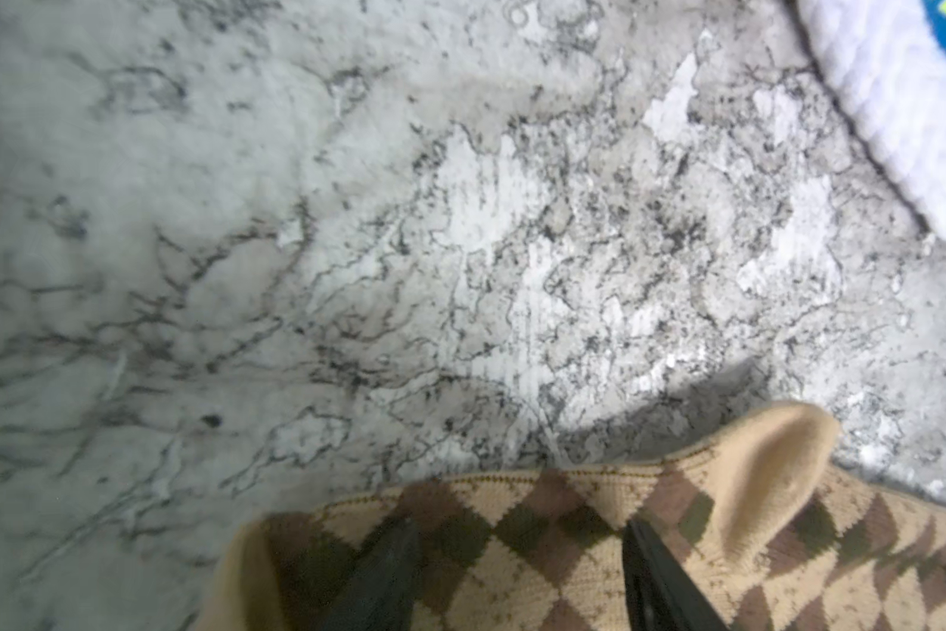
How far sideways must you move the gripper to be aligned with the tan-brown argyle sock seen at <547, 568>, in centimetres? Right: 0.8 cm.
